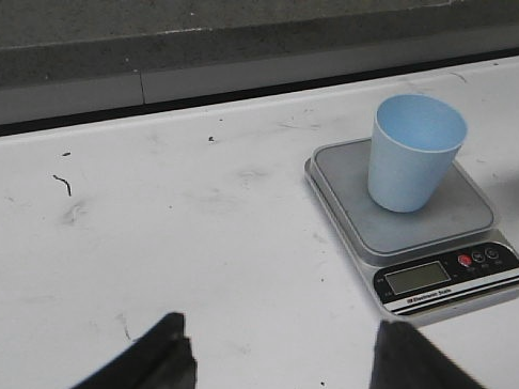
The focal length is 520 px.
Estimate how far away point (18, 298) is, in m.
0.421
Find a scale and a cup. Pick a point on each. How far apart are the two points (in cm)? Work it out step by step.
Scale: at (437, 262), depth ≈ 45.7 cm
Cup: at (418, 134), depth ≈ 45.8 cm
Gap across the image ≈ 11.3 cm
Depth gap = 45.8 - 45.7 = 0.1 cm
Distance = √(gap across the image² + depth gap²) = √(11.3² + 0.1²) = 11.3 cm
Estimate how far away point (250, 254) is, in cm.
47.2
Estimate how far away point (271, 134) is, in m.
0.589
